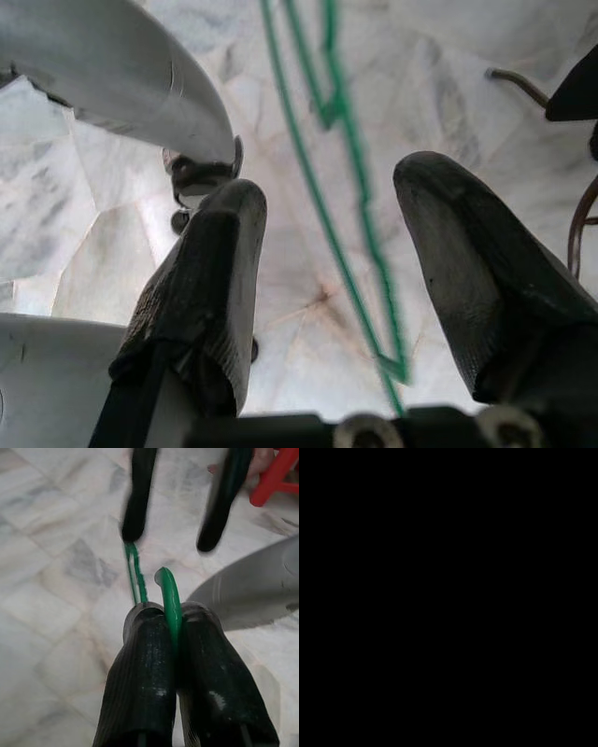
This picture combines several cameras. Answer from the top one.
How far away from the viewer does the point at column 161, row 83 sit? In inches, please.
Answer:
11.4 in
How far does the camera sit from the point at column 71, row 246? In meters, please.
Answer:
0.823 m
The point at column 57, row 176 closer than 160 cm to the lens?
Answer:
yes
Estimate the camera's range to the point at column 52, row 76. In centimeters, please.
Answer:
24.2 cm
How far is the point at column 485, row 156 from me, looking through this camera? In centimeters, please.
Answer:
90.4 cm
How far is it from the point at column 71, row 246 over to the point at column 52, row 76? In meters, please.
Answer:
0.689 m
